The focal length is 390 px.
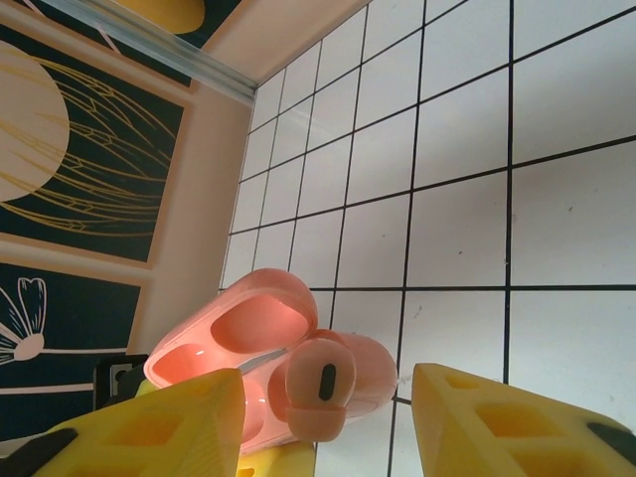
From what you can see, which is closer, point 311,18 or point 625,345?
point 625,345

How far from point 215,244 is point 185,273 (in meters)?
0.079

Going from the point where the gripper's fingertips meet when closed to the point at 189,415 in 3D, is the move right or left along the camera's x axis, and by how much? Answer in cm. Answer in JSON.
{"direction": "left", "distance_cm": 2.5}

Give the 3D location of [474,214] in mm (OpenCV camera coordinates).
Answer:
(134, -24, 336)

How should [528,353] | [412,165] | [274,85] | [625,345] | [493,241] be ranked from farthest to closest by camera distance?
[274,85] → [412,165] → [493,241] → [528,353] → [625,345]

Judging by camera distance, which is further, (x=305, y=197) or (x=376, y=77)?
(x=305, y=197)

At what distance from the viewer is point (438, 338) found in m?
0.334

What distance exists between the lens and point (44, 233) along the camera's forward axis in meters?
0.600

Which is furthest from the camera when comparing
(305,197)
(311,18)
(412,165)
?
(311,18)

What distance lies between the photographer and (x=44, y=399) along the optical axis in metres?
0.579

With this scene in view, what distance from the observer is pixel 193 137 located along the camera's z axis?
0.763m

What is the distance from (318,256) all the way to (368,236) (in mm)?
85

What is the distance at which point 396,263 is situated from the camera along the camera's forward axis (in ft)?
1.281

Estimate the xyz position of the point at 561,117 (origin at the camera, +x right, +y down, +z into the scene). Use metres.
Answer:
(0.187, -0.095, 0.297)

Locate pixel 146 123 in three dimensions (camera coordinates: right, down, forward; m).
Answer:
(-0.312, -0.217, 0.711)

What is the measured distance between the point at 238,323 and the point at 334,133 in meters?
0.458

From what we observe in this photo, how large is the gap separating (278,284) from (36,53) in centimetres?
74.7

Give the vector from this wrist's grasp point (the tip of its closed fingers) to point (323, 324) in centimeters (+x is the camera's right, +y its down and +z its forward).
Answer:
(0.5, 6.0, 36.1)

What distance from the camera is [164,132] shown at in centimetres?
73.0

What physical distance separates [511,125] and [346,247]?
0.210 meters

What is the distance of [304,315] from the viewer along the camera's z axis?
9.9 cm

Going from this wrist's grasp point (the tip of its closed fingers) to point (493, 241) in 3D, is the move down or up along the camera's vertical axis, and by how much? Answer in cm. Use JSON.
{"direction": "up", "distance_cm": 3.5}

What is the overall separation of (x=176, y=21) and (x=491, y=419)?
2.624ft

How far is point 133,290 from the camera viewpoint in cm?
67.0

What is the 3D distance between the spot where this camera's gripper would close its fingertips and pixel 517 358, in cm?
24.0

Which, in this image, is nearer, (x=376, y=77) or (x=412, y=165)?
(x=412, y=165)

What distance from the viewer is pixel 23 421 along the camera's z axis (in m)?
0.561
